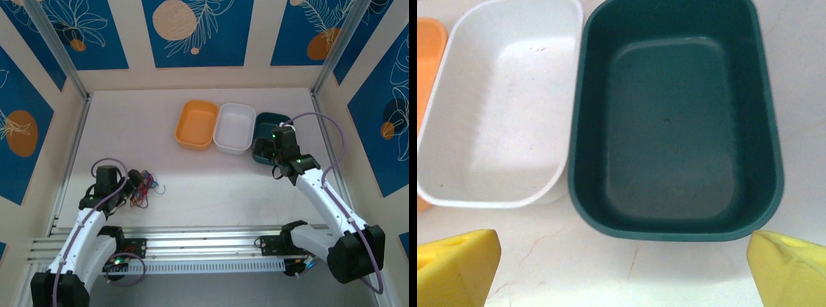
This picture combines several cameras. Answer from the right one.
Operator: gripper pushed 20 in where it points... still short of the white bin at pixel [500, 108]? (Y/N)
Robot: N
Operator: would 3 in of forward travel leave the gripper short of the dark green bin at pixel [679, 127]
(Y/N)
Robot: Y
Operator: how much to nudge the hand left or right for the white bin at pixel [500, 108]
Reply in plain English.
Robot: 6.2 in left, approximately.
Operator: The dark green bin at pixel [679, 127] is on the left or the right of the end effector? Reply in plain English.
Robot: Confirmed: right.
